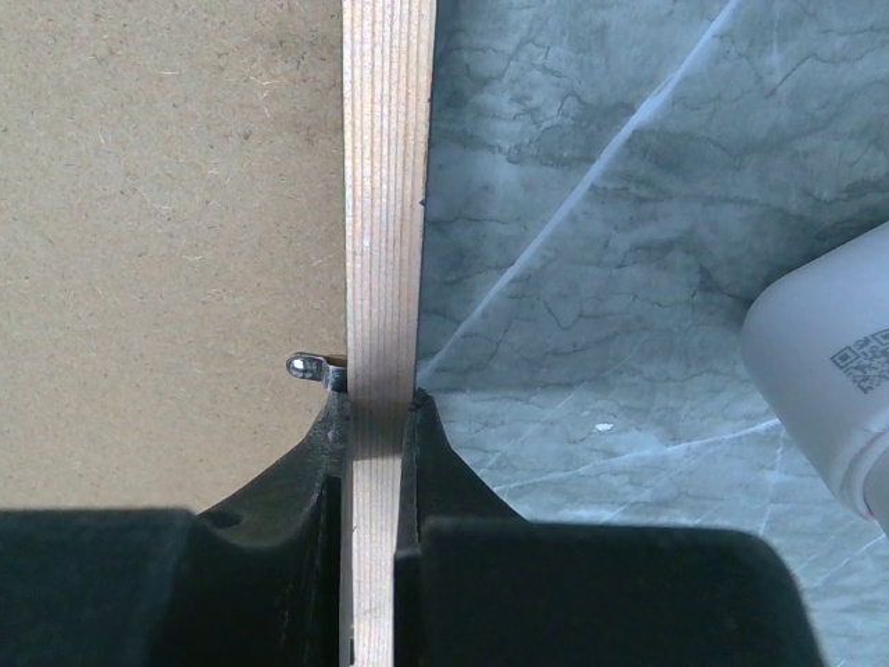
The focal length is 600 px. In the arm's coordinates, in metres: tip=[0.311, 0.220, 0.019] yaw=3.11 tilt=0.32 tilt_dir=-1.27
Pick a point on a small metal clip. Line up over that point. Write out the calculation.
Small metal clip: at (309, 367)
Spot straight below the gripper: (389, 388)
Error right in the picture ~ -0.019 m
Error up in the picture ~ 0.007 m
Picture right, in the arm's axes = (cos(yaw), sin(yaw)) = (cos(3.11), sin(3.11)) = (-1.000, 0.032)
Picture up, in the arm's axes = (-sin(yaw), cos(yaw)) = (-0.032, -1.000)
Move = error right * picture right + error up * picture up = -0.019 * (-1.000, 0.032) + 0.007 * (-0.032, -1.000) = (0.019, -0.008) m
Goal = tip + move = (0.311, 0.220) + (0.019, -0.008) = (0.330, 0.212) m
Distance to move = sqrt(0.019**2 + (-0.008)**2) = 0.021 m
Already lined up (within 0.02 m)? 0.021 >= 0.02, so no
